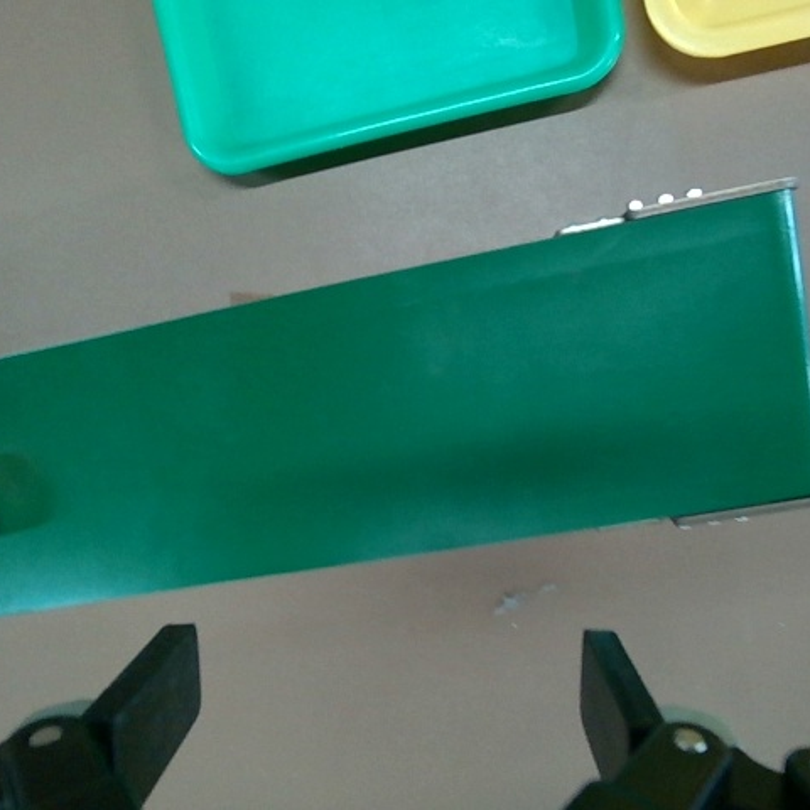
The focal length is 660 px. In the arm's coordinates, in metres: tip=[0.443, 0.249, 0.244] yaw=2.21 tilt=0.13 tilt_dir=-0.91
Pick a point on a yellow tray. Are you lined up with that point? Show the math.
Yellow tray: pixel (696, 26)
Going straight down, the gripper lands at: (460, 481)
Offset right in the image ≈ 0.120 m
Offset up in the image ≈ 0.234 m
Image right, in the arm's axes = (cos(yaw), sin(yaw)) = (cos(2.21), sin(2.21)) = (-0.597, 0.803)
Image up, in the arm's axes = (-sin(yaw), cos(yaw)) = (-0.803, -0.597)
Move = offset right · image right + offset up · image up = 0.120 · (-0.597, 0.803) + 0.234 · (-0.803, -0.597) = (-0.260, -0.043) m
New position = tip + move = (0.443, 0.249) + (-0.260, -0.043) = (0.183, 0.206) m
Length of the move = √((-0.260)² + (-0.043)²) = 0.264 m
Lined up (within 0.02 m)? 0.264 ≥ 0.02, so no
